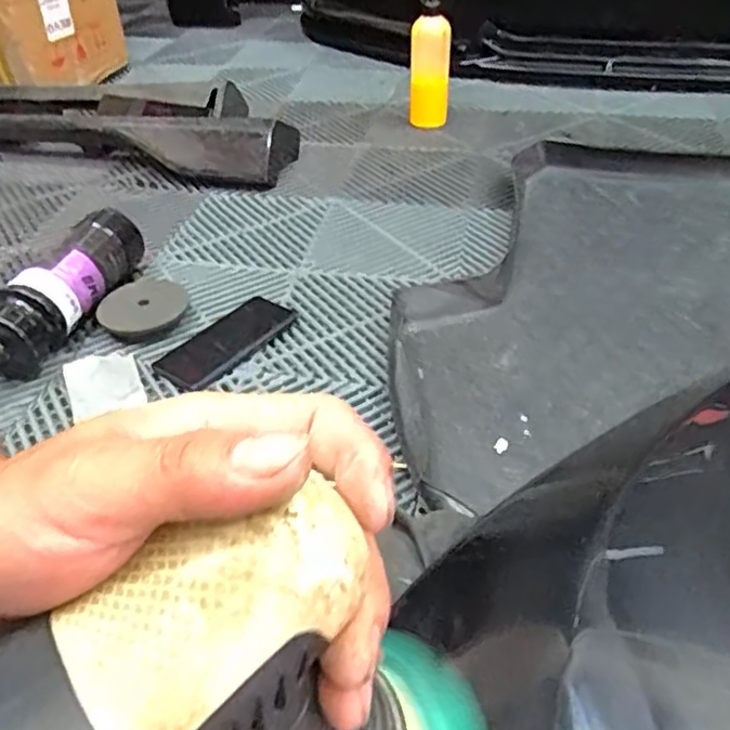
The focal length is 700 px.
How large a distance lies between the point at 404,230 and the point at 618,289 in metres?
0.293

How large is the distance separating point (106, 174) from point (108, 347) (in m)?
0.472

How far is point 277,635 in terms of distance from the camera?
6.09 inches

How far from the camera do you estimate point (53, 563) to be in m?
0.168

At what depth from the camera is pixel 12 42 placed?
1212 millimetres

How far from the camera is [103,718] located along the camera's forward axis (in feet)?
0.487

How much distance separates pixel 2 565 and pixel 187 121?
1048 mm

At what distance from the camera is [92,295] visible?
76.6cm

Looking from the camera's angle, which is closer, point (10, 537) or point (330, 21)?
point (10, 537)

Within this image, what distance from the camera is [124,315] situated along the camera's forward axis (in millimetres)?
768

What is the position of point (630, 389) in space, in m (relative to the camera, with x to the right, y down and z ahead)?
(0.250, 0.023, 0.654)

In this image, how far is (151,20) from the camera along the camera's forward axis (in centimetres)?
178.7

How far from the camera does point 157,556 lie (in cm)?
17.4

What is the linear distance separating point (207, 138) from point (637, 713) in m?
1.033

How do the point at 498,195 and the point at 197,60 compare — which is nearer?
the point at 498,195

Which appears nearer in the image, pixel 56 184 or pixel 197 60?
pixel 56 184

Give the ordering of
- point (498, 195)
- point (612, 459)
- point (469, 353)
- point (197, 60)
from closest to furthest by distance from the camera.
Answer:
point (612, 459) < point (469, 353) < point (498, 195) < point (197, 60)

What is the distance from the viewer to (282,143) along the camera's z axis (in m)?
1.090

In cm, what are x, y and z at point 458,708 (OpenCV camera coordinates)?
(3.2, 11.6, 23.5)

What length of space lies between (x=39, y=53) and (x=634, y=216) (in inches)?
41.77

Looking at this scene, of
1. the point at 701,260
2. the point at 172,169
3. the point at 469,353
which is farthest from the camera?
the point at 172,169

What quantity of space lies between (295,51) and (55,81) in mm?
581

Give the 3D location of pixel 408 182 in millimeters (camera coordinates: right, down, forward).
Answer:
(67, -280, 1067)
